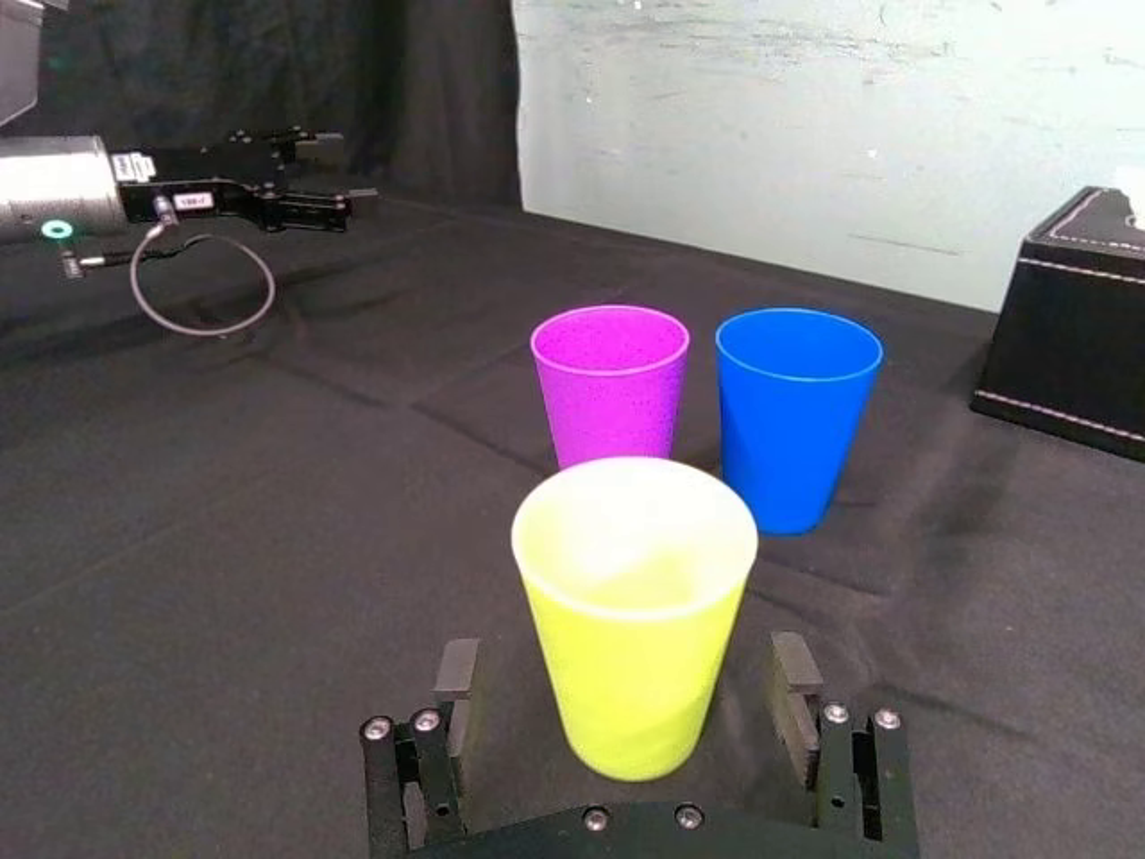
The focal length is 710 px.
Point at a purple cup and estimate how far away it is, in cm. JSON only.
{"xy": [612, 380], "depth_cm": 25.9}
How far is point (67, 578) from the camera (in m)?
0.294
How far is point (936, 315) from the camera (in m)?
0.488
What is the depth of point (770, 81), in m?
0.776
